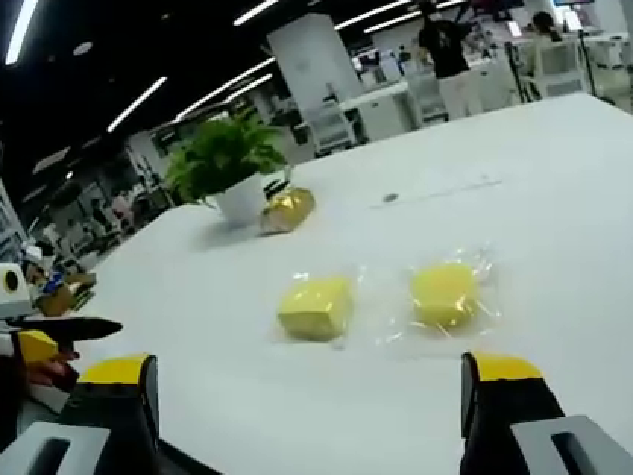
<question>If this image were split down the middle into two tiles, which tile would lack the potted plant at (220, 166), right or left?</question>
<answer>right</answer>
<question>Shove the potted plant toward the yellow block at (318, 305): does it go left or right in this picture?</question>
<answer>right</answer>
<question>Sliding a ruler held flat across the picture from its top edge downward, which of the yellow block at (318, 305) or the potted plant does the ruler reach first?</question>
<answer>the potted plant</answer>
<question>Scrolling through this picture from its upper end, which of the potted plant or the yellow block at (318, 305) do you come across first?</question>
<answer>the potted plant</answer>
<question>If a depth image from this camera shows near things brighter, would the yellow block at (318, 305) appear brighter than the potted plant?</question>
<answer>yes</answer>
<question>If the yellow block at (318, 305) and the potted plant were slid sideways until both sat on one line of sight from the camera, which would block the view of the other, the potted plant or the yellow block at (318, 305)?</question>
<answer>the yellow block</answer>
